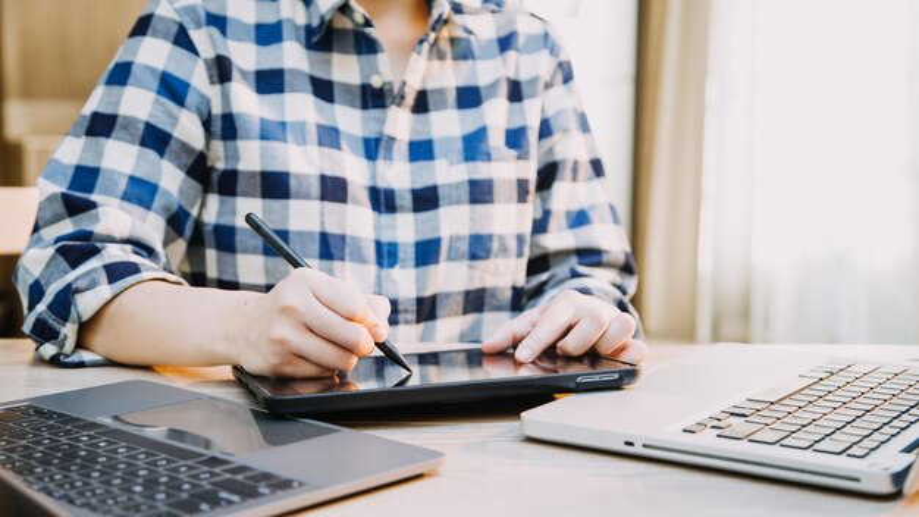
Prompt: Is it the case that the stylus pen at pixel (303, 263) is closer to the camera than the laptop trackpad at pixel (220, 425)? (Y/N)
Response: N

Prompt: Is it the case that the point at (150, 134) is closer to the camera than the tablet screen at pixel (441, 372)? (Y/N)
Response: N

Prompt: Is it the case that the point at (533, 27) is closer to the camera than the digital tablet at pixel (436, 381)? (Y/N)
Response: N

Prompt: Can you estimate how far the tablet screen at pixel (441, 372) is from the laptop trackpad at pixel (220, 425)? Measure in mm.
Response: 159

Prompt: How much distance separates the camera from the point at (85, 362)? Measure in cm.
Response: 104.4

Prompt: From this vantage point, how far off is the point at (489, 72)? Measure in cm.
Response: 133.0

